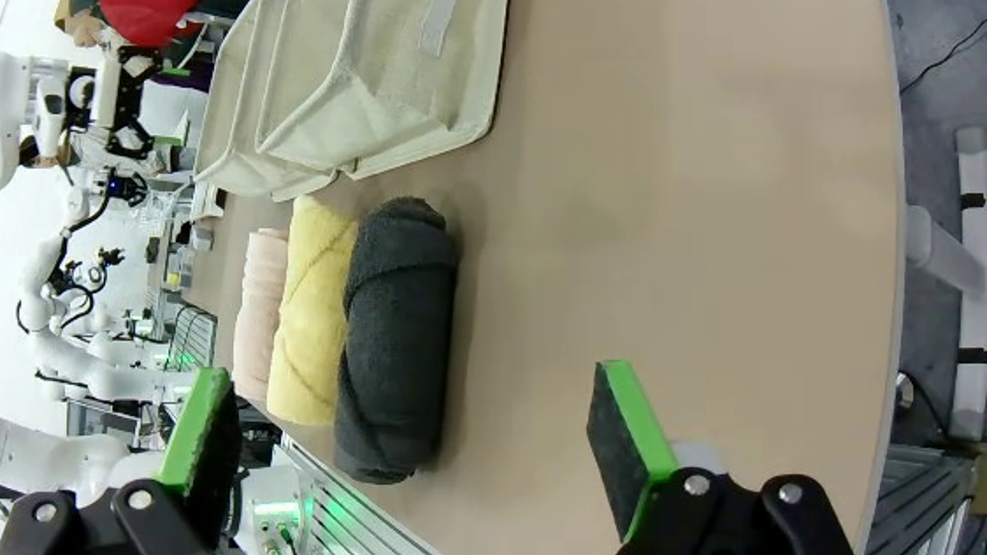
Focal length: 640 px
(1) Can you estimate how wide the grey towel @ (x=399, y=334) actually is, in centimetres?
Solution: ~7.7 cm.
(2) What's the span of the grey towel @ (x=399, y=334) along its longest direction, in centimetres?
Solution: ~21.7 cm.
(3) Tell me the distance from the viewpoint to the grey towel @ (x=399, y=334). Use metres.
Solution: ~0.448 m.
